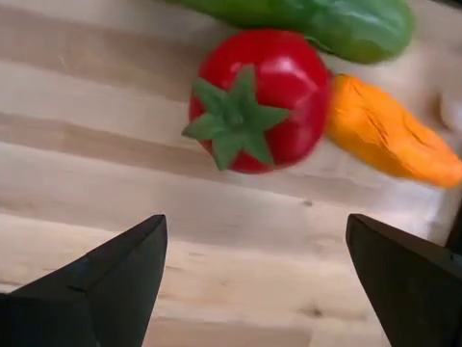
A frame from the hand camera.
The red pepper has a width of 6 cm.
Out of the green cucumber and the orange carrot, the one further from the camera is the orange carrot.
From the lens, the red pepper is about 13 cm away.
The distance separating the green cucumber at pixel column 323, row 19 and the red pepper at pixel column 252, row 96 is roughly 6 cm.
